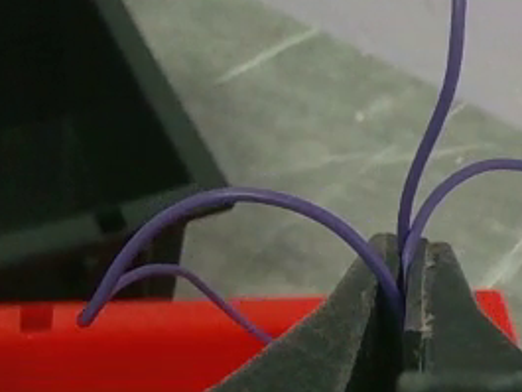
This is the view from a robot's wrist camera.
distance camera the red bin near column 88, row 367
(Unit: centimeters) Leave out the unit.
22.7
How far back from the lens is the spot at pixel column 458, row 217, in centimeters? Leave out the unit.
36.1
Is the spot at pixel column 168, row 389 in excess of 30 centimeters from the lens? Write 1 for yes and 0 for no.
0
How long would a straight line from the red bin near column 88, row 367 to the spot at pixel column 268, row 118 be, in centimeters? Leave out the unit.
17.5
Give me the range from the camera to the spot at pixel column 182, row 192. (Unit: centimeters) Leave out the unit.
24.8
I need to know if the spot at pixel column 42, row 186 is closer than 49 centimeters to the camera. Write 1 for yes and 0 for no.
1
